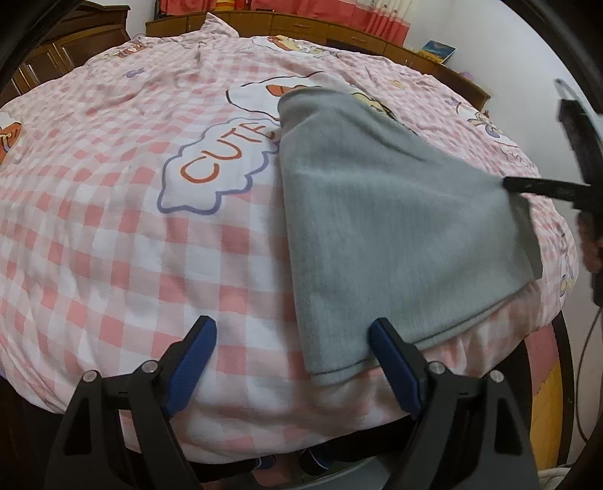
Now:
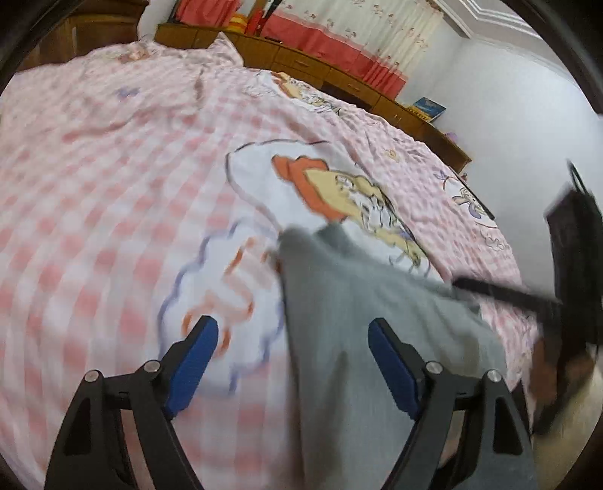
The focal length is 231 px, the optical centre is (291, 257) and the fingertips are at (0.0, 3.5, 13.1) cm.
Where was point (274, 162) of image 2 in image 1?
[269, 87]
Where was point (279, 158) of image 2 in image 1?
[275, 85]
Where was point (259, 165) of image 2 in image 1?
[257, 91]
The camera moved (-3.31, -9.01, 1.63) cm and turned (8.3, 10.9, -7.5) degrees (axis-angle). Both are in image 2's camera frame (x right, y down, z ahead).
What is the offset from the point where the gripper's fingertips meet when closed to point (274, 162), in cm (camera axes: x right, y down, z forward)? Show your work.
In image 1: (269, 87)
Lens distortion: too large to triangulate
Depth by eye ≈ 27.4 cm
Right of the camera ≈ -2.2 cm
Down from the camera ≈ -12.0 cm
From the fingertips = (right, down, depth) - fingertips = (-2.2, -12.0, 27.4) - (0.0, 3.5, 13.1) = (-2.2, -15.5, 14.3) cm
Between the fingers? no
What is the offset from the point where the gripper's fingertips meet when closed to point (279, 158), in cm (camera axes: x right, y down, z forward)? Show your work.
In image 1: (275, 85)
Lens distortion: too large to triangulate
Depth by eye ≈ 28.8 cm
Right of the camera ≈ -1.6 cm
Down from the camera ≈ -13.2 cm
From the fingertips = (right, down, depth) - fingertips = (-1.6, -13.2, 28.8) - (0.0, 3.5, 13.1) = (-1.6, -16.7, 15.7) cm
Between the fingers? no
